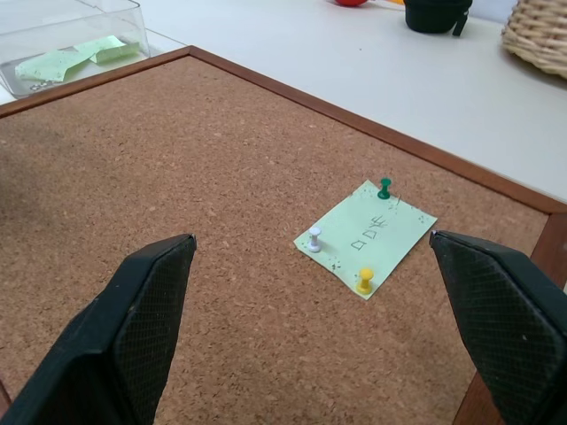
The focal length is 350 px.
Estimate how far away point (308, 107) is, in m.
0.30
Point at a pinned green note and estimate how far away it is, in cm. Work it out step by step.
Pixel: (365, 237)
Opposite edges: (335, 206), (399, 262)
Span in pixels = √((399 - 335)² + (262 - 206)²) = 85 px
True span ≈ 5.0 cm
Depth = focal length × true span / span in pixels = 350 × 5.0 / 85 = 20.6 cm
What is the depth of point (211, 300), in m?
0.16
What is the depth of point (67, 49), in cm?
32.9
